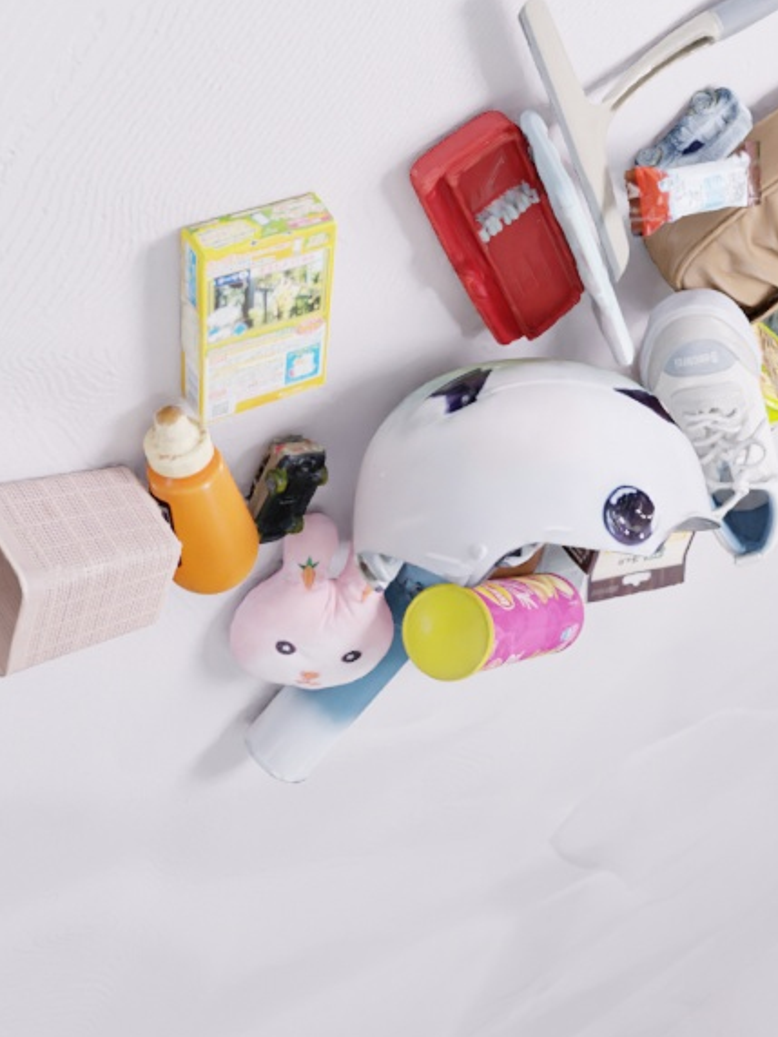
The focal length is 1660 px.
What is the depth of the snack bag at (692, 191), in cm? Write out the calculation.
Edges: (629, 204), (759, 178)
True size across the view ≈ 8.5 cm
Apparent size = √((759 - 629)² + (204 - 178)²) = 133 px
Depth = focal length × true size / apparent size = 1660 × 8.5 / 133 = 106.1 cm
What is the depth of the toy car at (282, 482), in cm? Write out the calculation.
Edges: (304, 436), (261, 542)
True size across the view ≈ 7.8 cm
Apparent size = √((304 - 261)² + (542 - 436)²) = 114 px
Depth = focal length × true size / apparent size = 1660 × 7.8 / 114 = 113.6 cm
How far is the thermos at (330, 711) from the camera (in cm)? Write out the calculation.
Edges: (431, 575), (262, 768)
True size across the view ≈ 20.6 cm
Apparent size = √((431 - 262)² + (768 - 575)²) = 257 px
Depth = focal length × true size / apparent size = 1660 × 20.6 / 257 = 133.1 cm
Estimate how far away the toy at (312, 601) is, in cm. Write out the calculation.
Edges: (350, 547), (238, 664)
True size across the view ≈ 12.1 cm
Apparent size = √((350 - 238)² + (664 - 547)²) = 162 px
Depth = focal length × true size / apparent size = 1660 × 12.1 / 162 = 124.0 cm
